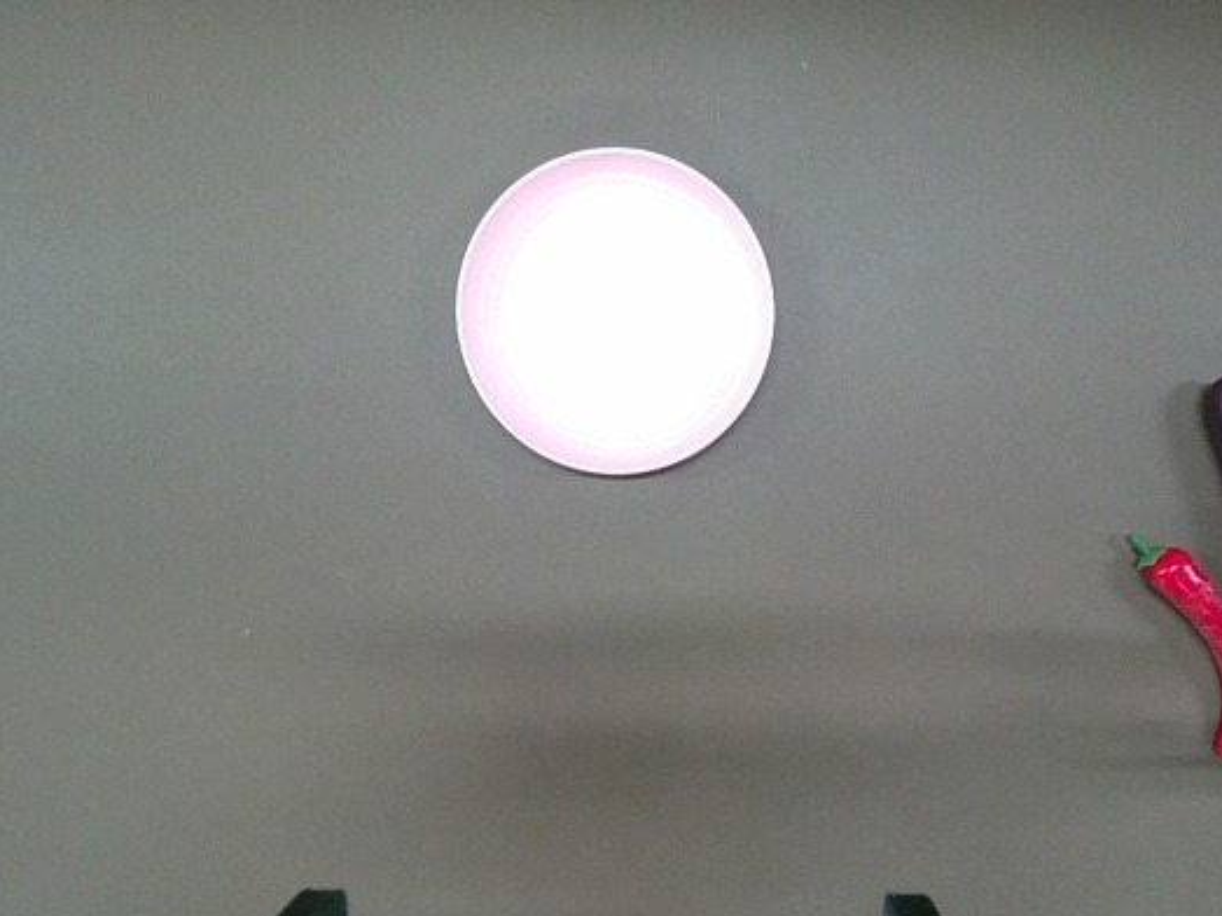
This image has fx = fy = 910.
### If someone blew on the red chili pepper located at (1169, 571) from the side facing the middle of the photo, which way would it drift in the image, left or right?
Right.

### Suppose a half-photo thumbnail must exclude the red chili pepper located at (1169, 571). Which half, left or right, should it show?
Left.

